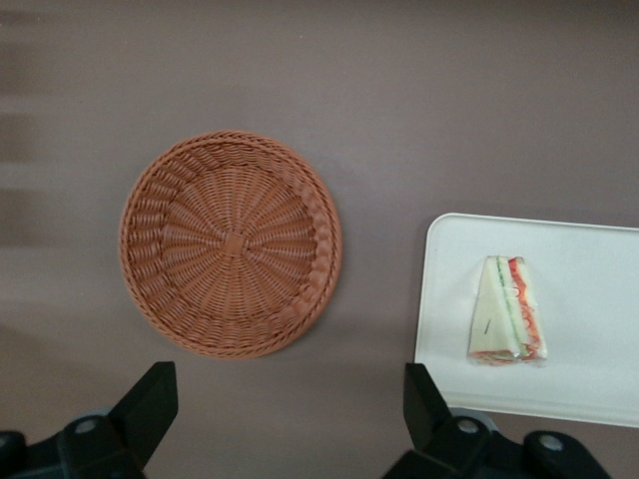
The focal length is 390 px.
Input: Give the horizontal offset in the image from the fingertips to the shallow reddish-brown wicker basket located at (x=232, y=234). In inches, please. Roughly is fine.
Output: 4 inches to the left
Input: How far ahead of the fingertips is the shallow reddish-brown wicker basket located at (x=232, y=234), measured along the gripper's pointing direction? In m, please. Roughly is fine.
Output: About 0.37 meters
